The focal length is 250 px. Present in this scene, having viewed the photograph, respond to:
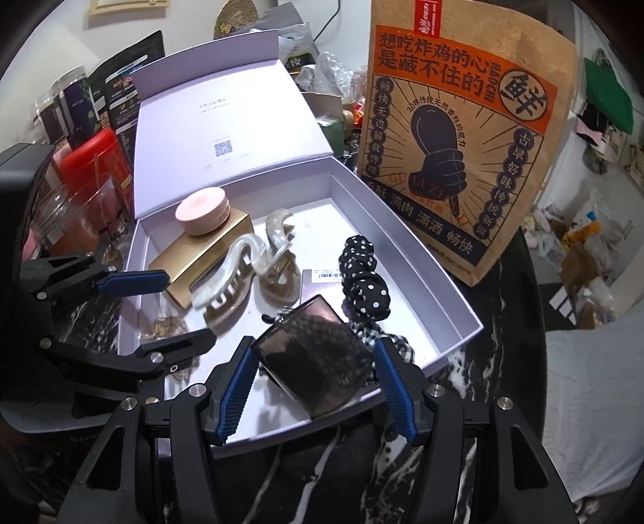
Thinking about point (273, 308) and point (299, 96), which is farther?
point (299, 96)

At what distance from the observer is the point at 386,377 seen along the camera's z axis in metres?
0.092

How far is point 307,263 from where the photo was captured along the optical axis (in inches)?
8.89

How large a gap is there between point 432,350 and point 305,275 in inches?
4.56

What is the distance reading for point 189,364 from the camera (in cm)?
11.9

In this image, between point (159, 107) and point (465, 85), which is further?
point (159, 107)

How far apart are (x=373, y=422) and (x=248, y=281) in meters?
0.145

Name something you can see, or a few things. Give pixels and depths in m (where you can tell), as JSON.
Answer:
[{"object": "smoky dark translucent container", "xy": [318, 363], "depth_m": 0.088}, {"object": "red container", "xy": [89, 161]}, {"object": "tall brown paper bag", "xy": [455, 141], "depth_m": 0.141}, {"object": "open lilac box", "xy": [403, 258], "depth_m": 0.185}, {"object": "gold-and-clear star clip", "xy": [163, 327]}]

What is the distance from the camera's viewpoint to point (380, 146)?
0.192m

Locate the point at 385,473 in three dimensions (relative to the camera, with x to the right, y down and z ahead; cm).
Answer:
(4.5, 13.0, 12.0)

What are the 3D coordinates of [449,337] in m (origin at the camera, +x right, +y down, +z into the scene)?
(0.092, 0.043, 0.151)

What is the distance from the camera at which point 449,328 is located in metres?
0.150

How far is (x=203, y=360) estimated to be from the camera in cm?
17.2

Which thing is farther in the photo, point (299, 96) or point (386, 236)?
point (299, 96)

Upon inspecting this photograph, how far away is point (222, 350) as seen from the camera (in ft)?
0.582

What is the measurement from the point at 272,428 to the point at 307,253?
0.507 feet

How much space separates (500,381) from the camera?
0.147m

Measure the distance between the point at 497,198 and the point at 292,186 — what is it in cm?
20.0
